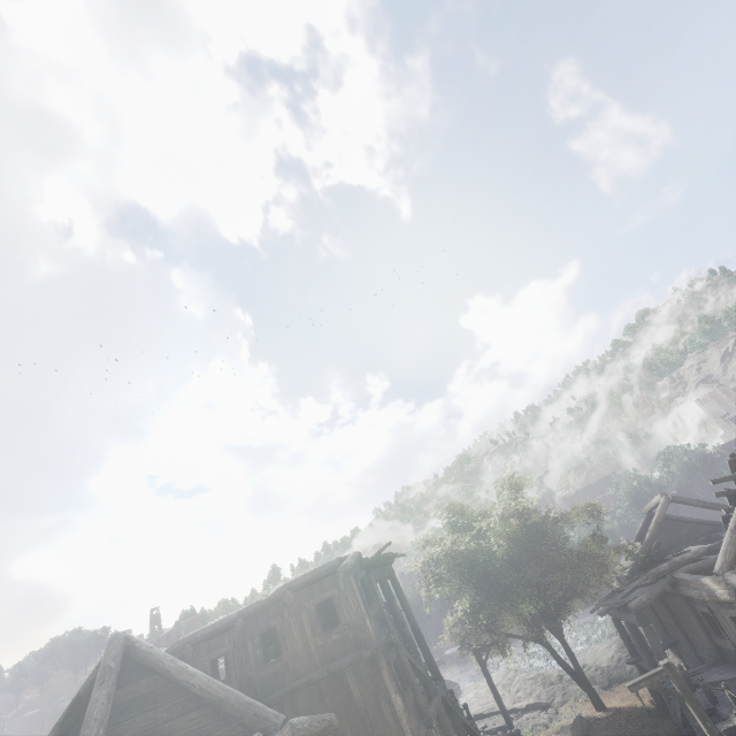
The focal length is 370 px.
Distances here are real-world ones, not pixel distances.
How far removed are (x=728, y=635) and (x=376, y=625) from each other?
13.6m

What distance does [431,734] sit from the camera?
38.6 feet

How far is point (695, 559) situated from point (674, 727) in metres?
7.45

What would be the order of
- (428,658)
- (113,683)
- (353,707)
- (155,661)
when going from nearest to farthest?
(113,683) → (155,661) → (353,707) → (428,658)

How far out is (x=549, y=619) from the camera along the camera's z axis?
22719 millimetres

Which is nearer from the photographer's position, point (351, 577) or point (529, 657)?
point (351, 577)

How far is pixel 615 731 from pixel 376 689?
15366mm

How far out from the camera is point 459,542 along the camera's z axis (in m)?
24.5

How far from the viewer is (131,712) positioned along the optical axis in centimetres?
926

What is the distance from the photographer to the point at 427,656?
17391 mm

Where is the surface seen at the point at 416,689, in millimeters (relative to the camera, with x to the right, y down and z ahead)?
(1772, 11655, 13344)

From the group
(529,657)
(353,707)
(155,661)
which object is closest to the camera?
(155,661)

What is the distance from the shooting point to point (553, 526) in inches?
958

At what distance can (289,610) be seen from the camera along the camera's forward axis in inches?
536

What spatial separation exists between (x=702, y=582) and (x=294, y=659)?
52.2 feet

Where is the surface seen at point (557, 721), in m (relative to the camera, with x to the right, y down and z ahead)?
(11.16, 20.87, 21.72)

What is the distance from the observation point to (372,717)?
38.2 ft

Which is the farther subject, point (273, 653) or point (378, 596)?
point (273, 653)

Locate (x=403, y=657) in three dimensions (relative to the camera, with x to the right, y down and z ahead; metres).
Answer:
(1.32, 10.88, 13.84)

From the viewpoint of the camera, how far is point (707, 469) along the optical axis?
183ft

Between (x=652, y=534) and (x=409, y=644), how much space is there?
1605cm

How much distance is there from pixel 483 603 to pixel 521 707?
9.13 m

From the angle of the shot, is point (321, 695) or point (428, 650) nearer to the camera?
point (321, 695)
